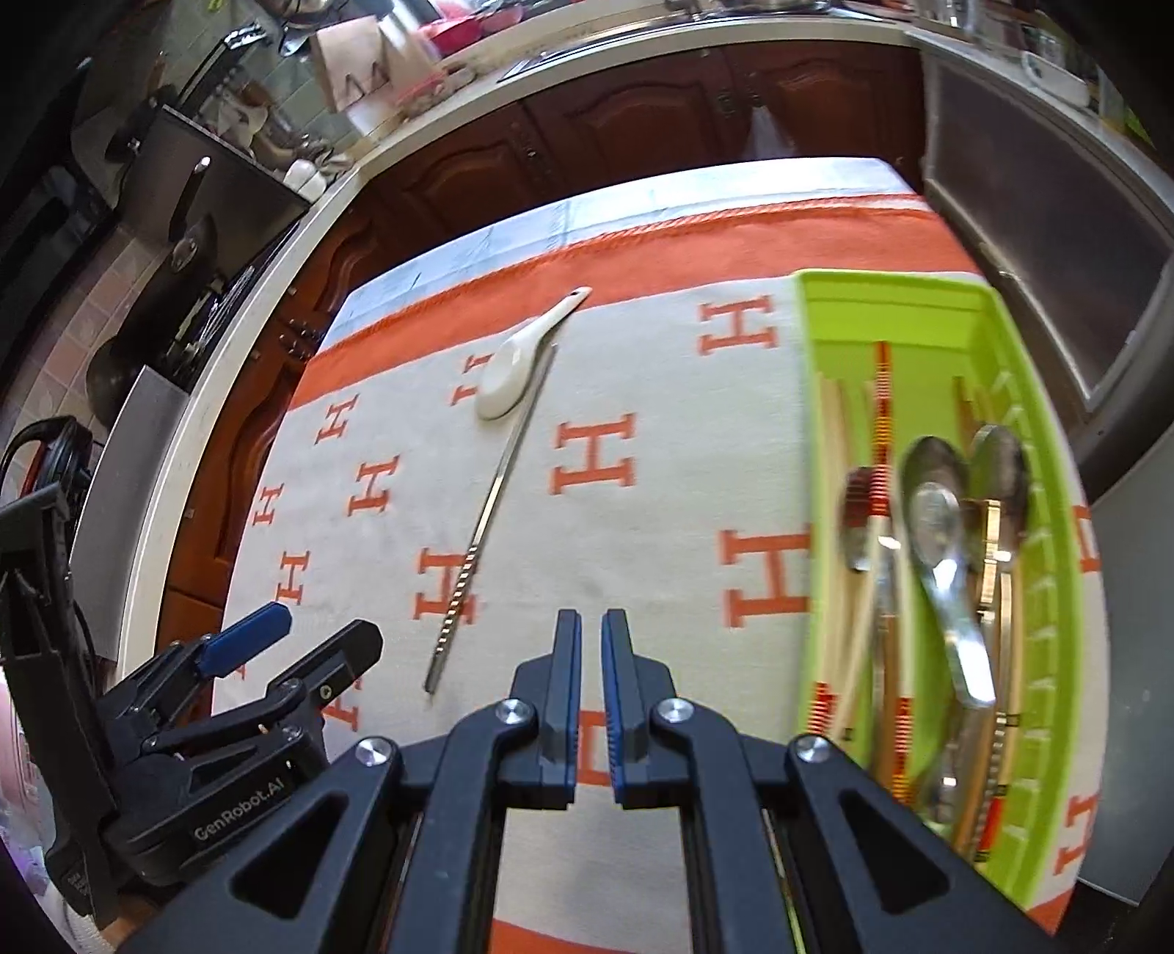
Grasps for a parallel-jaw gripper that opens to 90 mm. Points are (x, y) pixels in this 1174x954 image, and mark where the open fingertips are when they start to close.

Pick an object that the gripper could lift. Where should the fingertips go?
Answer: [[476, 365], [565, 360]]

